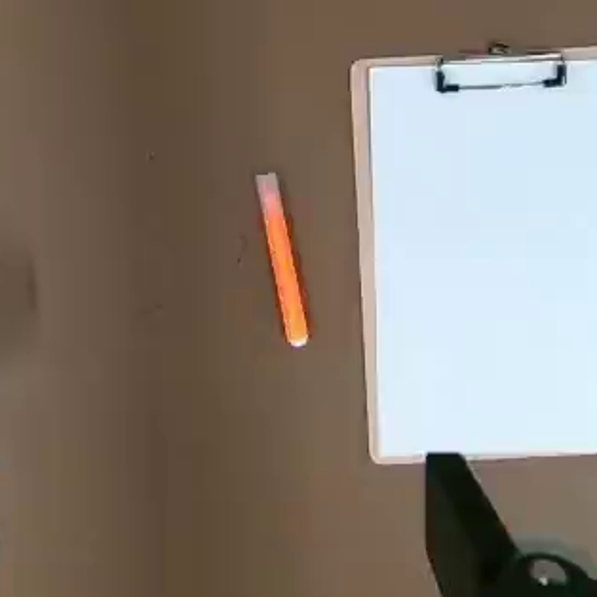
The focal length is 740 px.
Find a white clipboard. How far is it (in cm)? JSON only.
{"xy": [510, 257], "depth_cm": 56.0}
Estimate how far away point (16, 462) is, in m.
0.572
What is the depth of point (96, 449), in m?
0.571
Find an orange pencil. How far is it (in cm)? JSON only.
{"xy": [282, 284], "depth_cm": 55.7}
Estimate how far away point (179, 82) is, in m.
0.563
